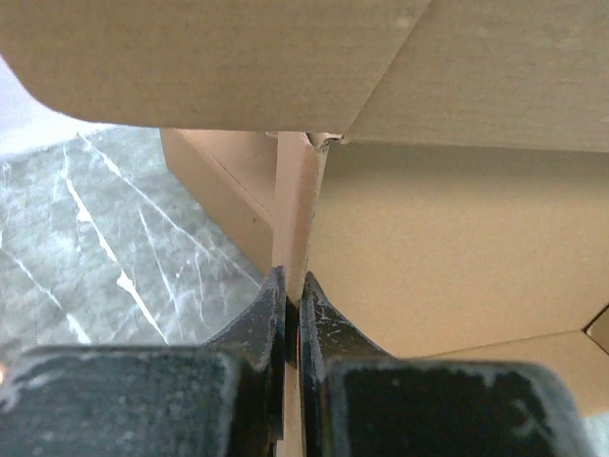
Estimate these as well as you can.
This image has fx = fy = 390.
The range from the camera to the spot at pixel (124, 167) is 332 millimetres.
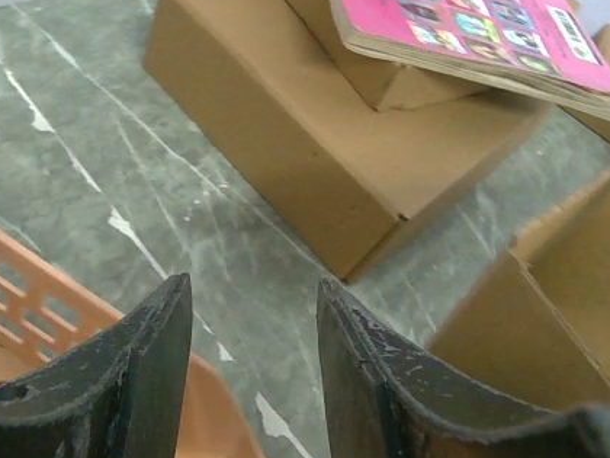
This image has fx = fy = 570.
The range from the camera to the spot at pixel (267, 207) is 325 millimetres.
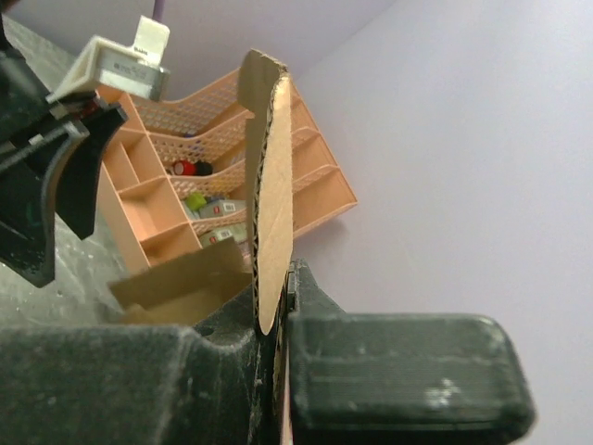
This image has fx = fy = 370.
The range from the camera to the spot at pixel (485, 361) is 31 millimetres.
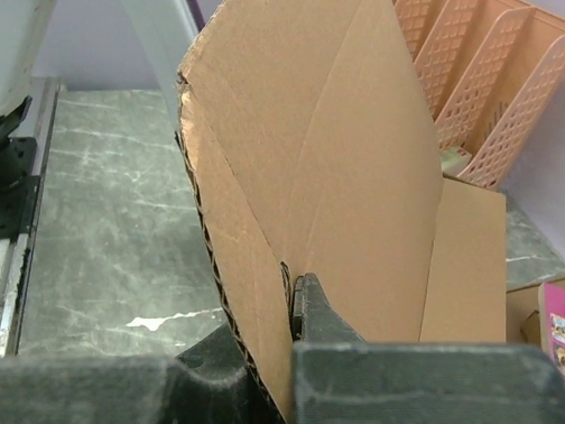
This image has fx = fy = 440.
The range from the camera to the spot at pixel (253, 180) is 111 millimetres.
